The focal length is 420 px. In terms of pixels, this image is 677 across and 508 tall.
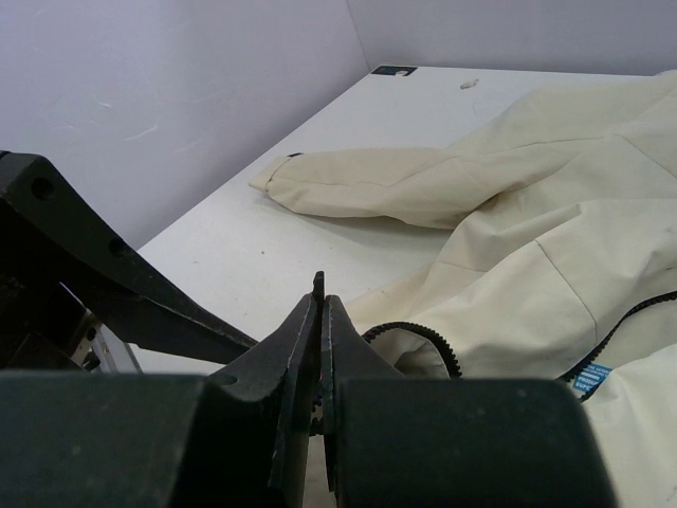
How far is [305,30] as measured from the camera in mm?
783

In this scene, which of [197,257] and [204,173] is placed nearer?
[197,257]

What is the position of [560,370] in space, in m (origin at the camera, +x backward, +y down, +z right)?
(-0.236, 0.064, 0.127)

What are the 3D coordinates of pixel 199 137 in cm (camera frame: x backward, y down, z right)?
(-73.6, -22.0, -24.9)

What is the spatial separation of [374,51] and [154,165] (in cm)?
50.3

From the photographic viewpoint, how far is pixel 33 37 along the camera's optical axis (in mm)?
554

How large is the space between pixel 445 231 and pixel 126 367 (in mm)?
424

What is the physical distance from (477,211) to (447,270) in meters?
0.066

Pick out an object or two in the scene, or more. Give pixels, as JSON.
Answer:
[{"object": "small blue tag", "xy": [595, 378]}]

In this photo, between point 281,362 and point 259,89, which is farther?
point 259,89

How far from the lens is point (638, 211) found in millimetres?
246

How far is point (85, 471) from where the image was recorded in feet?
0.098

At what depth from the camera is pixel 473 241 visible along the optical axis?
1.149 ft

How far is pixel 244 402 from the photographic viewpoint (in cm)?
4.2

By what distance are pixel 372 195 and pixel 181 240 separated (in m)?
0.363

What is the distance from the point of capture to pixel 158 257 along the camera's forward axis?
66.9 centimetres

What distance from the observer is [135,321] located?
0.570ft
